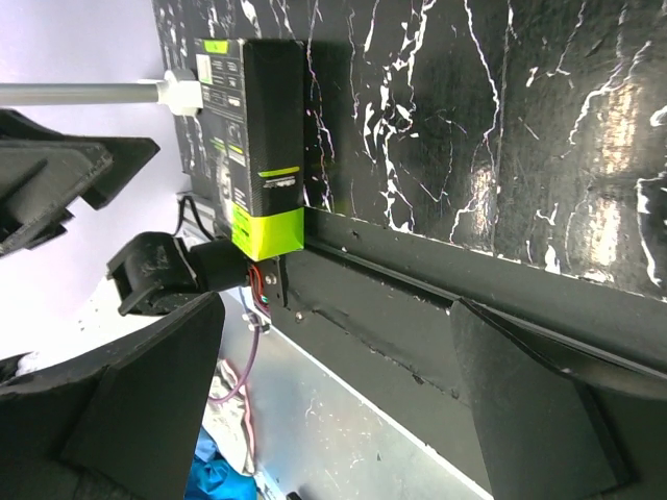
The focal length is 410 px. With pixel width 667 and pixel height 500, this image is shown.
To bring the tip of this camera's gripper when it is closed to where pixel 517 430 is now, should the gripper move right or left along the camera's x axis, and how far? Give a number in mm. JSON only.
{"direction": "right", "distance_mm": 44}

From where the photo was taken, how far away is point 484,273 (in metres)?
0.236

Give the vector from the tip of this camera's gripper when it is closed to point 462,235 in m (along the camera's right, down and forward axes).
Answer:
(0.075, -0.030, 0.089)

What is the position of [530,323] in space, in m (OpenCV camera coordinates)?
(0.105, 0.037, 0.220)

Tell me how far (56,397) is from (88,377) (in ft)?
0.039

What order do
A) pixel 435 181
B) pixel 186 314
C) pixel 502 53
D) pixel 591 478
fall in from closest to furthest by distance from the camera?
pixel 591 478 < pixel 186 314 < pixel 502 53 < pixel 435 181

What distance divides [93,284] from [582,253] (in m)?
0.742

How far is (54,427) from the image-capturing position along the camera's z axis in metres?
0.063

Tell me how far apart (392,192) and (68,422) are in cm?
23.8

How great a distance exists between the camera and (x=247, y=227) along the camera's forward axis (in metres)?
0.367

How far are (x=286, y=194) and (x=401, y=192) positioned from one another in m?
0.124

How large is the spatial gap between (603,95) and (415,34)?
0.111 m

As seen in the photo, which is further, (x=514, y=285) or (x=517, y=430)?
(x=514, y=285)

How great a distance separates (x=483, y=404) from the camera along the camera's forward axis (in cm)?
11.8

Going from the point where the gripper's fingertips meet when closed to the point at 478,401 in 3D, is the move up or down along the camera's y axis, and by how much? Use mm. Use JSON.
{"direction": "down", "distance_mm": 24}

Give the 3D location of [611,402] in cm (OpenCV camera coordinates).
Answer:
(4.2, 2.3, 6.2)

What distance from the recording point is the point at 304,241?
1.341 ft

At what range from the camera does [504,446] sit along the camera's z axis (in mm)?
102

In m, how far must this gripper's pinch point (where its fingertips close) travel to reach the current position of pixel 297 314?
0.286

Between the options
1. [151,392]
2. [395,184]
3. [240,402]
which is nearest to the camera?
[151,392]

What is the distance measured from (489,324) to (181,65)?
586 millimetres

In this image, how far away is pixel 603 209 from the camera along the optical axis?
17.3cm

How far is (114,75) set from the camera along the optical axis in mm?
640

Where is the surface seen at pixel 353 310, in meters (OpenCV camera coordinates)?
(0.014, 0.048, 0.350)

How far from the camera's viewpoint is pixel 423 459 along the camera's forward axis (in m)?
0.317

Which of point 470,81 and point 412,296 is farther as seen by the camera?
point 412,296

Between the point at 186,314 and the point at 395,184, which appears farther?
the point at 395,184
